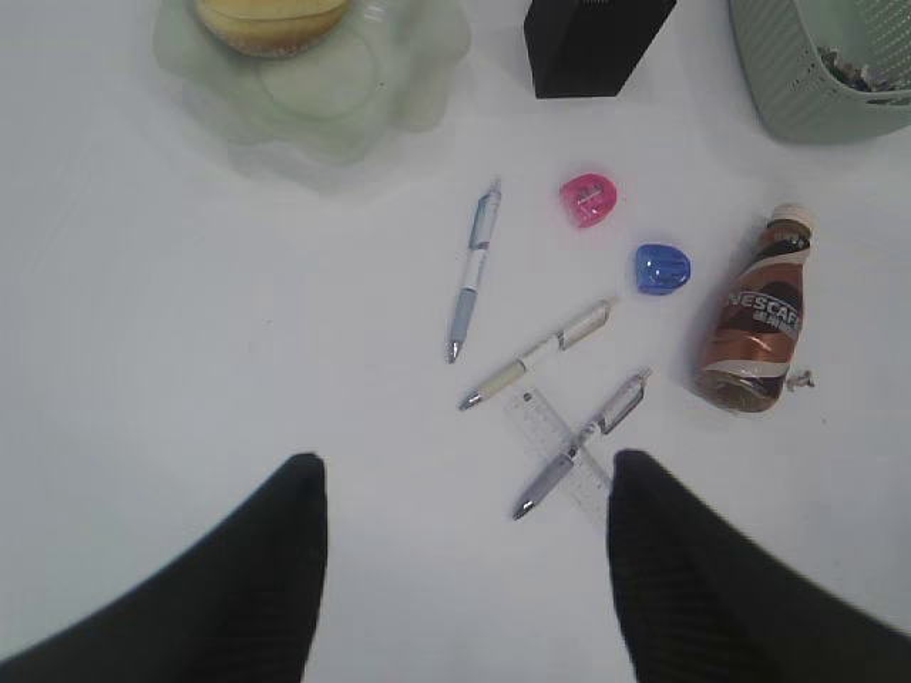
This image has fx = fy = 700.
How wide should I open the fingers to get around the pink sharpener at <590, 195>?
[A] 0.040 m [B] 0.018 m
A
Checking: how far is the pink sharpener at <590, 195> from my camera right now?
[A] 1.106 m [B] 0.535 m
B
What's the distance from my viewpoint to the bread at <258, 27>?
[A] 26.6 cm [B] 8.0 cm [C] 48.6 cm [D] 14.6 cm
C
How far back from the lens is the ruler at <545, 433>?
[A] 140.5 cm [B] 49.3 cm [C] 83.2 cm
B
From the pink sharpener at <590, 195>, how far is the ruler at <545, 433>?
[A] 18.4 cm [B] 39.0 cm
A
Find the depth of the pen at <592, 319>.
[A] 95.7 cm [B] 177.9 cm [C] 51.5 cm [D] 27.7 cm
C
